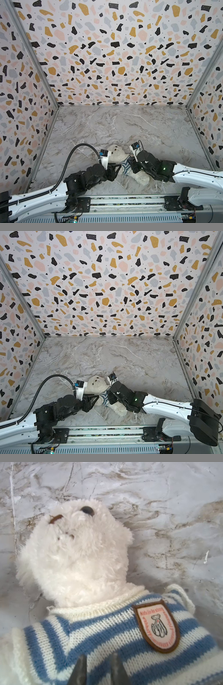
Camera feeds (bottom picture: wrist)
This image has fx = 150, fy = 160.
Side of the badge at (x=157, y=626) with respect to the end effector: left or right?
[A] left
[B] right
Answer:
B
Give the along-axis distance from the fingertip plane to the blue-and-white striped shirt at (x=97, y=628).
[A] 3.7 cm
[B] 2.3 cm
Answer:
B
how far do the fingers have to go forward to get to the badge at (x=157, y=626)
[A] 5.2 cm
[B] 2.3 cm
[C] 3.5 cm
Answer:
B
